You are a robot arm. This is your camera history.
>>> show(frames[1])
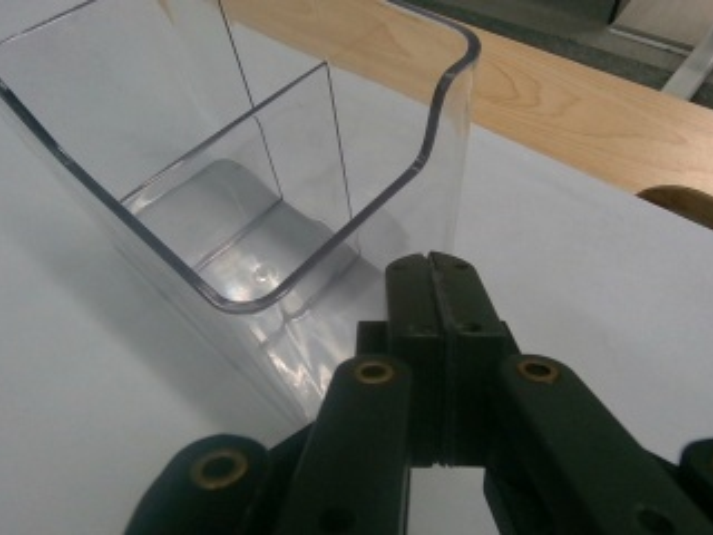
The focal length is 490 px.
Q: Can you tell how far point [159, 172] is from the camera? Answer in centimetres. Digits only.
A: 22
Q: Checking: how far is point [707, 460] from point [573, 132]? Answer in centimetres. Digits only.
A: 21
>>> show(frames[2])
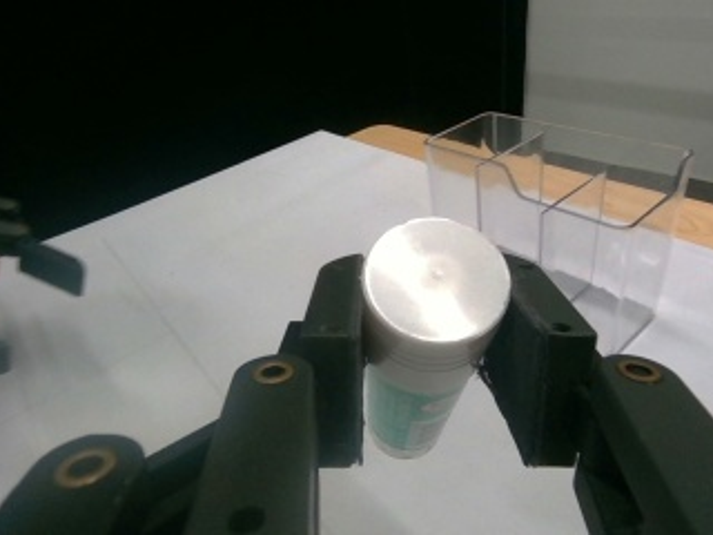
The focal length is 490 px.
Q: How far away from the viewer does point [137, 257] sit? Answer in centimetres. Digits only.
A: 44
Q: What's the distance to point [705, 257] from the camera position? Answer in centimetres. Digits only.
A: 30
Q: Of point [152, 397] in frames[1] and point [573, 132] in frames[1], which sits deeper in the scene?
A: point [573, 132] in frames[1]
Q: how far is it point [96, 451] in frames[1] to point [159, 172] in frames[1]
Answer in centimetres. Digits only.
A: 12
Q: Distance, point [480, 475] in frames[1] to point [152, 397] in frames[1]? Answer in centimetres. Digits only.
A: 10
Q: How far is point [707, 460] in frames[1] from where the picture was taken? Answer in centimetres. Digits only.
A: 6
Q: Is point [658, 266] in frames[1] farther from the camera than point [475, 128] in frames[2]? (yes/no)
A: No
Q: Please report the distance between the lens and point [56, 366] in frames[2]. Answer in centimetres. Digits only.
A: 34
